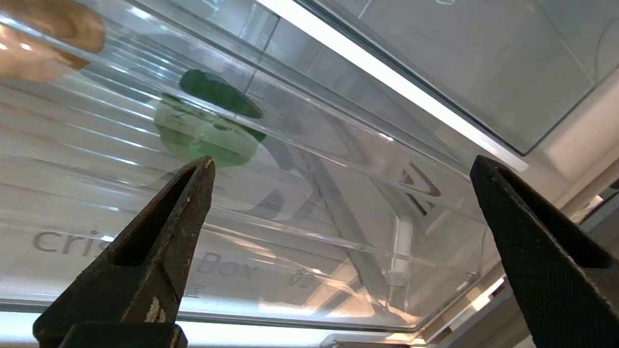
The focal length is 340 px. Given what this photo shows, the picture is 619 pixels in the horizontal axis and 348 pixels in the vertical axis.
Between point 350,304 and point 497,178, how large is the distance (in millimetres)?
206

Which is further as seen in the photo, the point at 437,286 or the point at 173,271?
the point at 437,286

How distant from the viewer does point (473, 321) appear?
0.25m

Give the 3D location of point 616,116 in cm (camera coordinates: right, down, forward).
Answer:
(20.4, -3.8, 21.6)

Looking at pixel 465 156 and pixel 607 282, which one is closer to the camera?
pixel 607 282

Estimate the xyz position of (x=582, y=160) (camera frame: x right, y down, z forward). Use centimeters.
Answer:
(19.3, -0.9, 23.1)

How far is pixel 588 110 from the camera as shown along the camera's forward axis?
0.724 feet

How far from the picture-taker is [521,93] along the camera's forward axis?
8.11 inches

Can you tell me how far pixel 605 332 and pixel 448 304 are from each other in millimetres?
244

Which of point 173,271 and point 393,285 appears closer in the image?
point 173,271

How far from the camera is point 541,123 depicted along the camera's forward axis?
225 mm

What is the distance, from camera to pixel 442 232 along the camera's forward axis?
276mm

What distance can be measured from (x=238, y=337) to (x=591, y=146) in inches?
11.29

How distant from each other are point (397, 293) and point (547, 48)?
0.707ft

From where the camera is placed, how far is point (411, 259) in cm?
28.5

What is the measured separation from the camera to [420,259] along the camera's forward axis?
0.29 metres

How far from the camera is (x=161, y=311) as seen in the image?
79 millimetres

